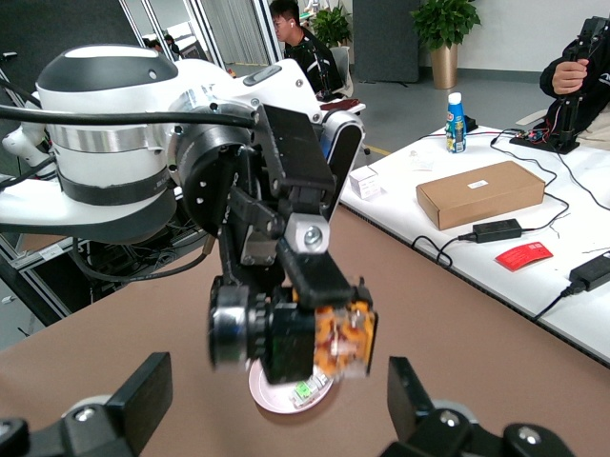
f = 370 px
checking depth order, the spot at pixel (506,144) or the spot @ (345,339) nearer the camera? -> The spot @ (345,339)
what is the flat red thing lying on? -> the white table
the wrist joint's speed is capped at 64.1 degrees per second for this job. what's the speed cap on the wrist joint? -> 64.1 degrees per second
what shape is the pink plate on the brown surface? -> it's round.
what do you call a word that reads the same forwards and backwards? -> it's called a palindrome.
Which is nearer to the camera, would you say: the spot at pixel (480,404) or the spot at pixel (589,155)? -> The spot at pixel (480,404)
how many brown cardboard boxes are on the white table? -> just one
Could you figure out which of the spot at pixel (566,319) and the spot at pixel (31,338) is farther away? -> The spot at pixel (31,338)
